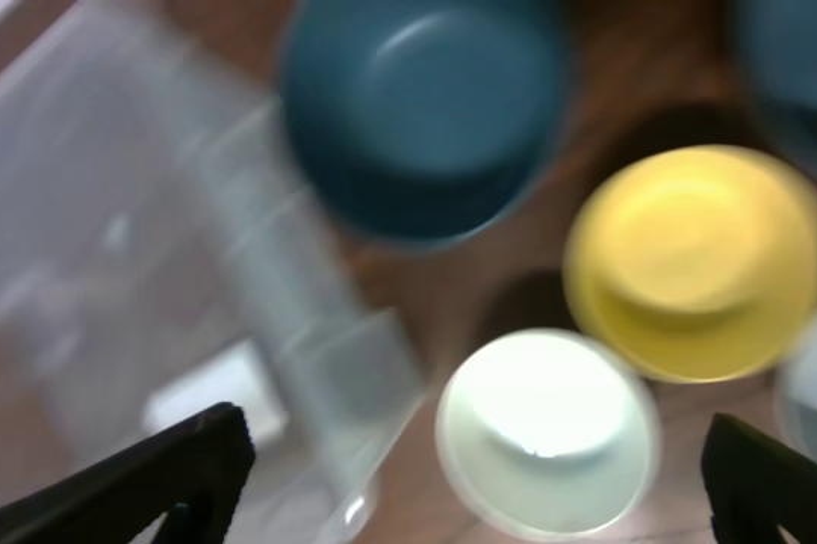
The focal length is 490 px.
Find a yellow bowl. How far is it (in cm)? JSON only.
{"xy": [704, 263], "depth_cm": 28.5}
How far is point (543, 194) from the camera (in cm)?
30.7
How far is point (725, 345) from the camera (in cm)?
27.0
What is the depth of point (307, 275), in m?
0.352
